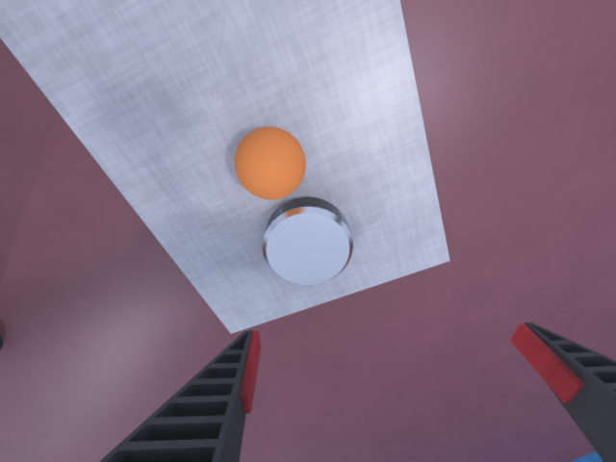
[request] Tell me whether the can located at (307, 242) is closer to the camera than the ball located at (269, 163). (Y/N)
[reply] N.
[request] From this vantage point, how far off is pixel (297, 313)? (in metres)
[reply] Pixel (297, 313) appears at a camera distance of 0.320 m.
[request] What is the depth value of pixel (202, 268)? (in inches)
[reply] The distance from the camera to pixel (202, 268) is 11.2 in.
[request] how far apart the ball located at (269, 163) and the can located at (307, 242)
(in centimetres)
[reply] Going straight from the ball located at (269, 163) to the can located at (307, 242) covers 8.2 cm.
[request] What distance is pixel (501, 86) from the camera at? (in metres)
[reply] Relative to the camera, pixel (501, 86) sits at a depth of 0.214 m.
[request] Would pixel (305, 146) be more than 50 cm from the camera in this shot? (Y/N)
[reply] N.
